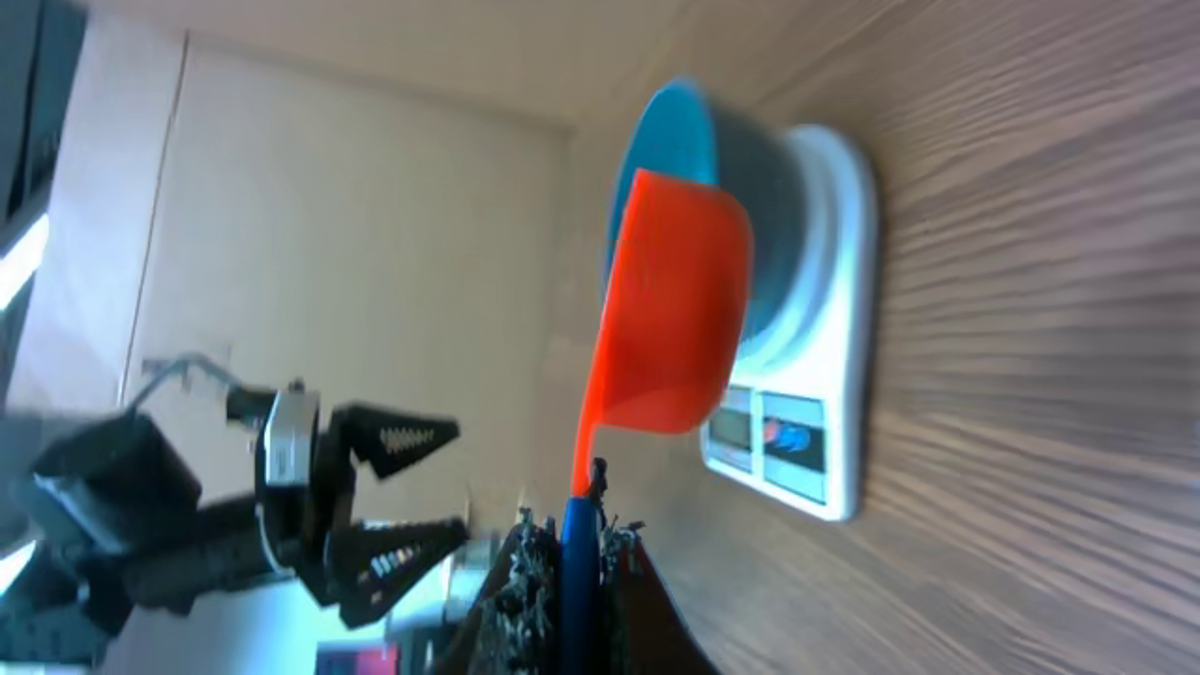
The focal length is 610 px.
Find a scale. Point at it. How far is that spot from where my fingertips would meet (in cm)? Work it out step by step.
Where the fingertips would meet: pixel (594, 558), depth ≈ 9.5 cm
Scale: pixel (780, 434), depth ≈ 35.2 cm
Ahead = object depth - fingertip depth = 35.2 - 9.5 = 25.7 cm
Right of the fingertips ≈ 10.8 cm
Down from the fingertips ≈ 2.3 cm
Total distance = √(ahead² + right² + down²) = √(25.7² + 10.8² + 2.3²) = 28.0 cm
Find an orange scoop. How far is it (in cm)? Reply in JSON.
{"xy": [677, 299], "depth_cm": 12.5}
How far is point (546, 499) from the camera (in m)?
1.00
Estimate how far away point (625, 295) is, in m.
0.12
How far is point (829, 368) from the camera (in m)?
0.31
